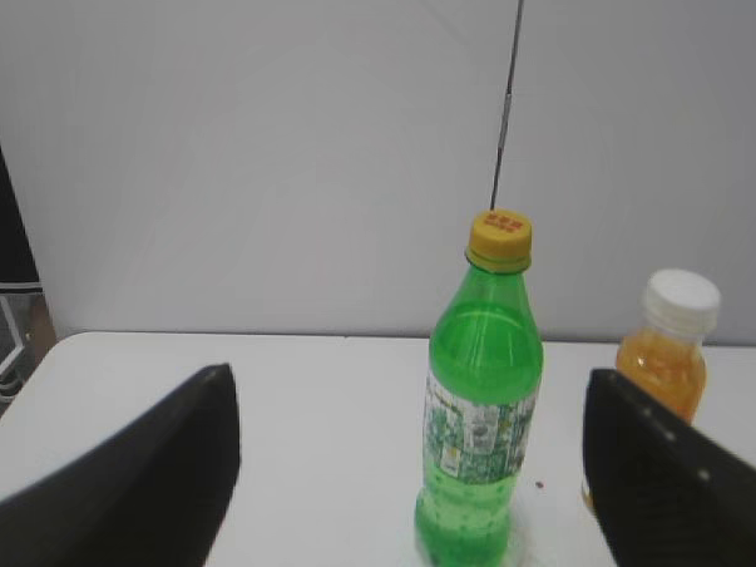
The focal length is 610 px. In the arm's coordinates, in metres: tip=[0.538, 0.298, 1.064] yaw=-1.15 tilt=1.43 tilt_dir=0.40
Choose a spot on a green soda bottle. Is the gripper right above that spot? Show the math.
Green soda bottle: pixel (484, 392)
Spot straight below the gripper: below the image
Offset right in the image: about 0.052 m
Offset up in the image: about 0.134 m
Image right, in the arm's axes = (cos(yaw), sin(yaw)) = (cos(-1.15), sin(-1.15)) = (0.408, -0.913)
Image up, in the arm's axes = (-sin(yaw), cos(yaw)) = (0.913, 0.408)
Move = offset right * image right + offset up * image up = 0.052 * (0.408, -0.913) + 0.134 * (0.913, 0.408) = (0.144, 0.007) m
Target = tip + move = (0.538, 0.298) + (0.144, 0.007) = (0.682, 0.305) m
Distance to move = sqrt(0.144^2 + 0.007^2) = 0.144 m
Lined up (within 0.02 m)? 0.144 >= 0.02, so no
